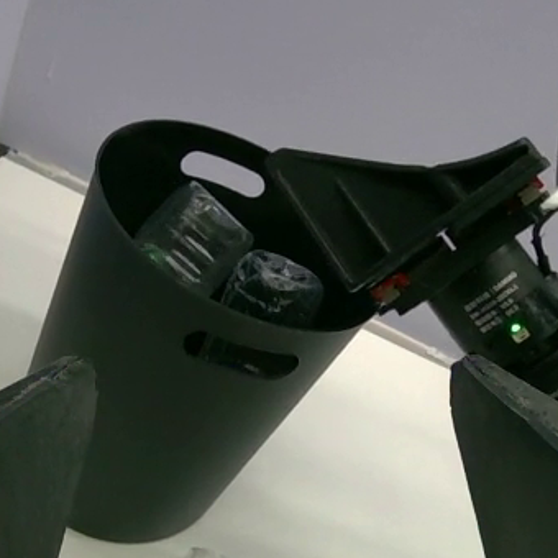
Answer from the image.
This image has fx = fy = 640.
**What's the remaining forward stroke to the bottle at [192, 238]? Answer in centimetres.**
21.8

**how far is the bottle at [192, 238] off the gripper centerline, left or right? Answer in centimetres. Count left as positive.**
6.4

